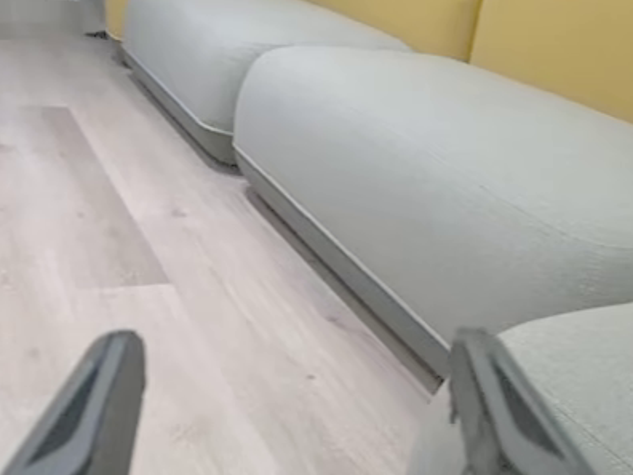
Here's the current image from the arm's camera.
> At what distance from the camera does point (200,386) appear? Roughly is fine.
111 centimeters or so.
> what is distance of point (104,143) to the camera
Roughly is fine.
It's roughly 210 centimeters from the lens.
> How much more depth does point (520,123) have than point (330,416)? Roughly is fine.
Roughly 20 centimeters farther from the camera.
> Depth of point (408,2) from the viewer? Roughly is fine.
About 225 centimeters.
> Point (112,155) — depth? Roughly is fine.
200 centimeters or so.
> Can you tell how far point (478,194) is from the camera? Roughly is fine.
Roughly 106 centimeters from the viewpoint.
